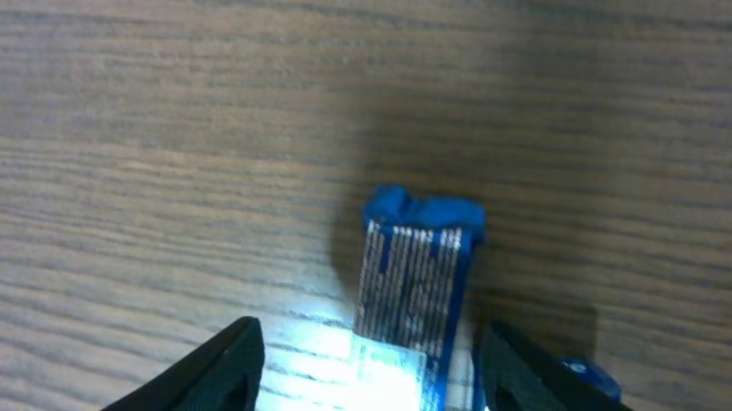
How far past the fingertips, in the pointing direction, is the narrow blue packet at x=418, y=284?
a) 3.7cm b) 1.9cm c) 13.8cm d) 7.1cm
b
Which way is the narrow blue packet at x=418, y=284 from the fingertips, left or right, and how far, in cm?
right 1.5cm
